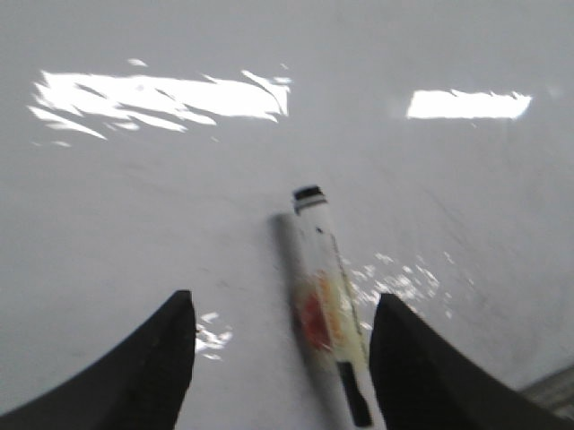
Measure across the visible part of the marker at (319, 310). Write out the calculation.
Real span ≈ 2.6 cm
Edge pixels: (301, 315), (353, 302)
Span in pixels = √((353 − 301)² + (315 − 302)²) = 54 px
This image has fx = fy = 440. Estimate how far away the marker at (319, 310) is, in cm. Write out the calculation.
Depth = focal length × real span ÷ span in pixels = 440 × 2.6 ÷ 54 = 21.2 cm
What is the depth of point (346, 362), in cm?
19.1
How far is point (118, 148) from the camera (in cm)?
19.1
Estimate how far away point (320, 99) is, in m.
0.249
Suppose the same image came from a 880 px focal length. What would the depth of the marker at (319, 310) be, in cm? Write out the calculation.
Depth = focal length × real span ÷ span in pixels = 880 × 2.6 ÷ 54 = 42.4 cm
